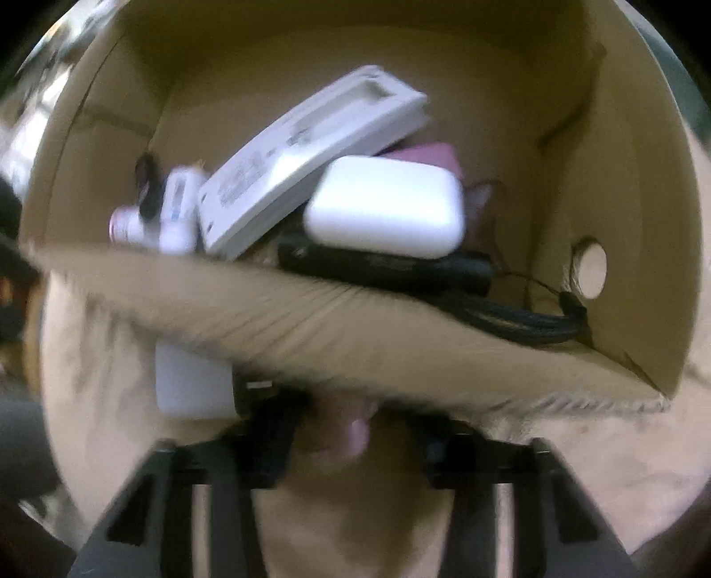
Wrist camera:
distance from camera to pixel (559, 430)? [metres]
approximately 0.091 metres
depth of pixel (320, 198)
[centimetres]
approximately 8.8 centimetres
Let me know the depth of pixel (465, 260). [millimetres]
approximately 95 millimetres
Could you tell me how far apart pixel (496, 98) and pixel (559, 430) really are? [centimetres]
approximately 17.1 centimetres
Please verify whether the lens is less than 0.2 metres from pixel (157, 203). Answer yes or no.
yes
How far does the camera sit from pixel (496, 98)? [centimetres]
approximately 9.8 centimetres
